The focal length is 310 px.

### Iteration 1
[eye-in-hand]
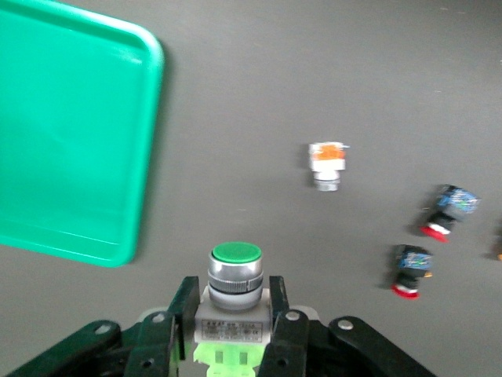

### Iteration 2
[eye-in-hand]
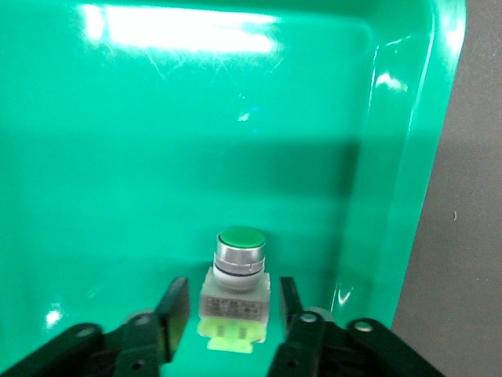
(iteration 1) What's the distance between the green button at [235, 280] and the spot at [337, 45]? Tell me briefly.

They're about 35.1 centimetres apart.

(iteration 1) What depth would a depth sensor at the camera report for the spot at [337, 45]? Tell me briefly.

The depth is 38.1 centimetres.

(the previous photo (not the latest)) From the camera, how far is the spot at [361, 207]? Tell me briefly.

I'd say 44.6 centimetres.

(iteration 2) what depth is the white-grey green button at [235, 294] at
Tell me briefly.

That's 15.4 centimetres.

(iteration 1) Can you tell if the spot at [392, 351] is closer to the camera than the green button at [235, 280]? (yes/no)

yes

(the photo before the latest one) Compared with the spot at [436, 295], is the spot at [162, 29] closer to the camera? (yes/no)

yes

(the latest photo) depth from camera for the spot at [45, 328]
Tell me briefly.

It's about 20.0 centimetres away.

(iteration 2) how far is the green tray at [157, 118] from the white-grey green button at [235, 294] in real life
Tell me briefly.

~9.9 centimetres

